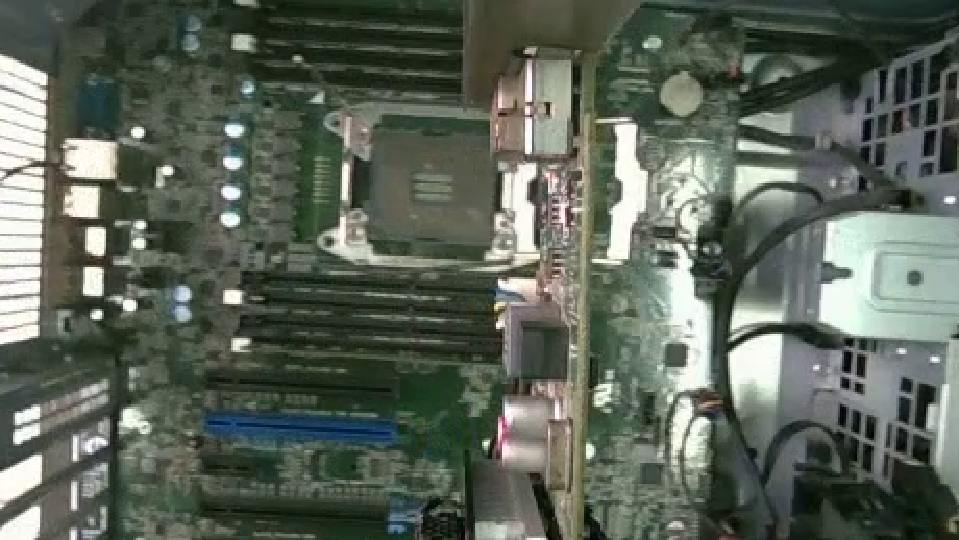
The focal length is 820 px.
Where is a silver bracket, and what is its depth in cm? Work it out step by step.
Position in the image: (912, 278)
Edge pixels: (928, 340), (936, 215)
Size in the image = √((936 - 928)² + (340 - 215)²) = 125 px
True size ≈ 4.8 cm
Depth = focal length × true size / size in the image = 820 × 4.8 / 125 = 31.5 cm
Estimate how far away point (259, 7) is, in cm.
37.0
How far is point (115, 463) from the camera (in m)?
0.389
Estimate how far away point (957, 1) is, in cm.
34.3
